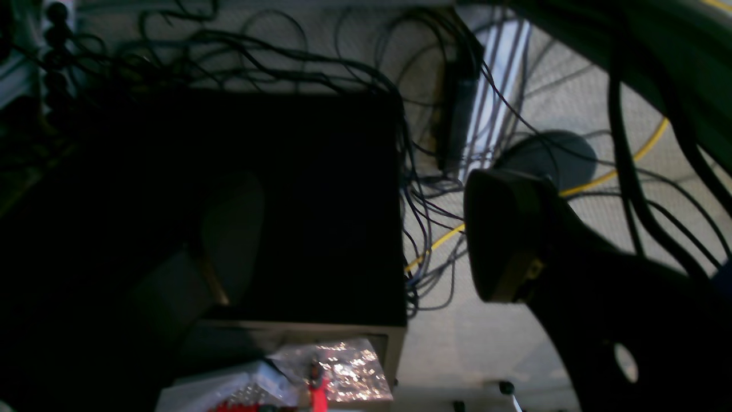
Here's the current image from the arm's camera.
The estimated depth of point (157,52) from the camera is 55.8 cm.
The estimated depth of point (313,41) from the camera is 53.2 cm.
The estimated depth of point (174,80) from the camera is 59.0 cm.
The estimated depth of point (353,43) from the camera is 53.0 cm.
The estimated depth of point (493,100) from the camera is 54.0 cm.
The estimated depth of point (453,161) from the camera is 62.3 cm.
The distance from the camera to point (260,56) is 55.5 cm.
